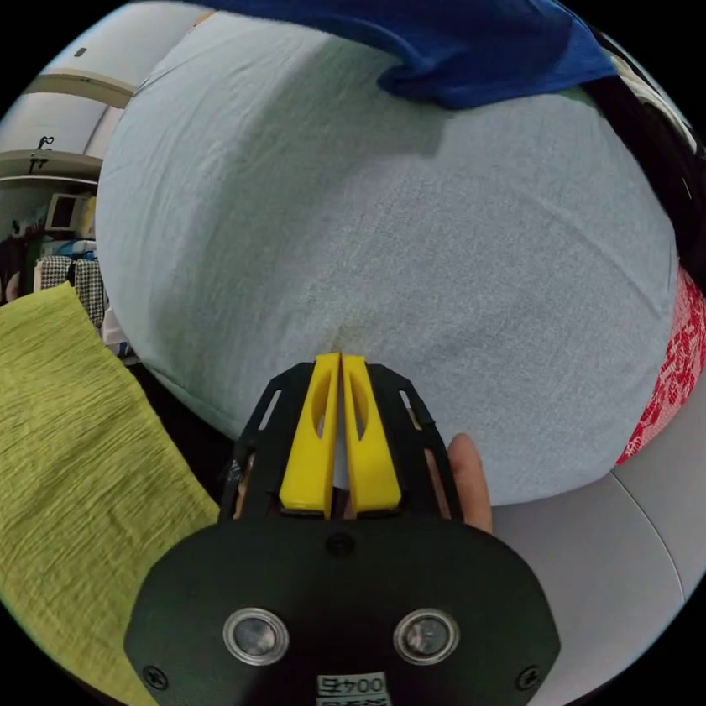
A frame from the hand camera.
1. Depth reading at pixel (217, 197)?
176 mm
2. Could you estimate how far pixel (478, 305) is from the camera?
151 mm
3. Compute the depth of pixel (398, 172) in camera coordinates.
144 mm
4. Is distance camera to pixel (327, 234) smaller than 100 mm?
nope
